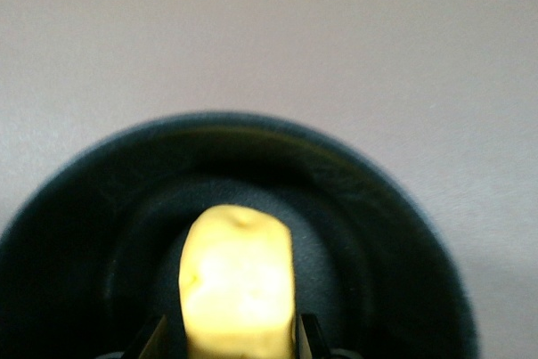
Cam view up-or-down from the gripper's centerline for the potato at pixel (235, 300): up
